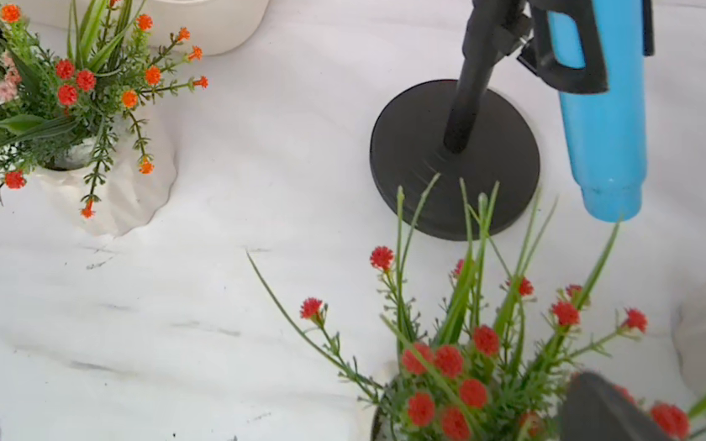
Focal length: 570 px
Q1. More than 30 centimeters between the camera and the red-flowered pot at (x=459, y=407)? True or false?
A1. false

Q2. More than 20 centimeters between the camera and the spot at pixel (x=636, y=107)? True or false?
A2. true

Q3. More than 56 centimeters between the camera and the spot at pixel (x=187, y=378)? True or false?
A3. false

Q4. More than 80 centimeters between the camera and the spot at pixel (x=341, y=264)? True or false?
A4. false

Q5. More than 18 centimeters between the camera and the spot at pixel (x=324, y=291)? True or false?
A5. true

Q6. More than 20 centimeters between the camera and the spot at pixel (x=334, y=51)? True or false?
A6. true

